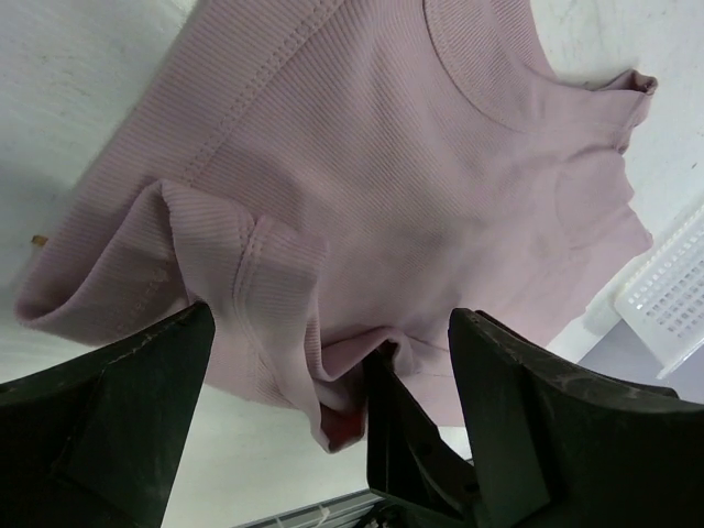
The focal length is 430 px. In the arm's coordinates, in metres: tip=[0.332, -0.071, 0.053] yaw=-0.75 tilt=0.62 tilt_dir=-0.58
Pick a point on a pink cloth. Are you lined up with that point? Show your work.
Pink cloth: pixel (338, 171)
Going straight down, the gripper lands at: (309, 294)
Offset right in the image ~ 0.031 m
Offset up in the image ~ 0.027 m
Image right, in the arm's axes = (cos(yaw), sin(yaw)) = (cos(-0.75), sin(-0.75)) = (0.732, -0.682)
Image up, in the arm's axes = (-sin(yaw), cos(yaw)) = (0.682, 0.732)
Move = offset right * image right + offset up * image up = 0.031 * (0.732, -0.682) + 0.027 * (0.682, 0.732) = (0.041, -0.001) m
New position = tip + move = (0.332, -0.071) + (0.041, -0.001) = (0.373, -0.072) m
Distance to move = sqrt(0.041**2 + (-0.001)**2) = 0.041 m
Lined up (within 0.02 m)? 0.041 >= 0.02, so no
